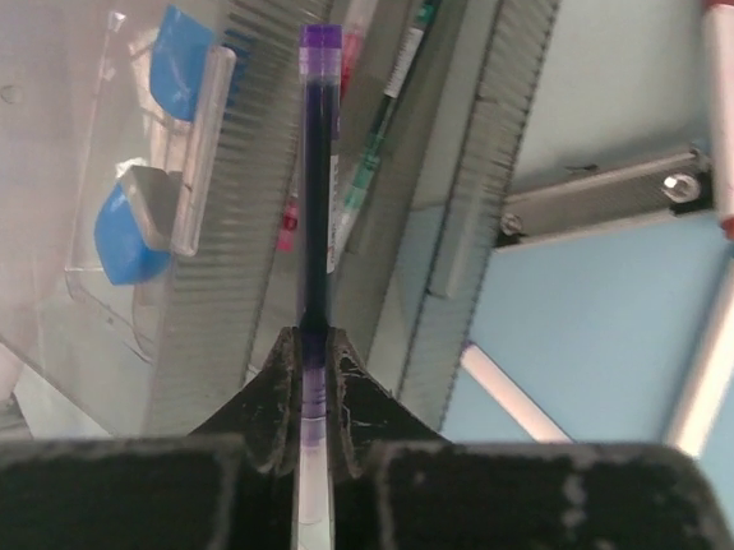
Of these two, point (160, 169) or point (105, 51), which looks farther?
point (105, 51)

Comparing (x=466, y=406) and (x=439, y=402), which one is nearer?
(x=439, y=402)

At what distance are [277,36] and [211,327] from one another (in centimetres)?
11.3

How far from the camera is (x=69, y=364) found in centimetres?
25.6

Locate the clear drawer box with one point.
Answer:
(38, 155)

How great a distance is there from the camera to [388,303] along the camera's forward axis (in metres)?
0.324

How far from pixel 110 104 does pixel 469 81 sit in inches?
7.73

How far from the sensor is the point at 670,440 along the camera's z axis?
239 mm

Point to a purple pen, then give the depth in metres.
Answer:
[319, 180], 0.125 metres

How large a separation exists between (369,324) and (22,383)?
51.4 cm

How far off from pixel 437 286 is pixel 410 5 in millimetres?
131

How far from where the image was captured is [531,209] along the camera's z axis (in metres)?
0.269

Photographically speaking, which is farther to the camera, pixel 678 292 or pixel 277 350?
pixel 678 292

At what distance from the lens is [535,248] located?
0.273 meters

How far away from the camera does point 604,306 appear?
256mm

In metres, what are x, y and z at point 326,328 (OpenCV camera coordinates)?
(-0.011, 0.014, 0.139)

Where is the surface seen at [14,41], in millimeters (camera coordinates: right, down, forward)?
(-184, -122, 270)

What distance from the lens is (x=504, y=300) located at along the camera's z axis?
28.3cm

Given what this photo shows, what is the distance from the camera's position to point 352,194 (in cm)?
26.1
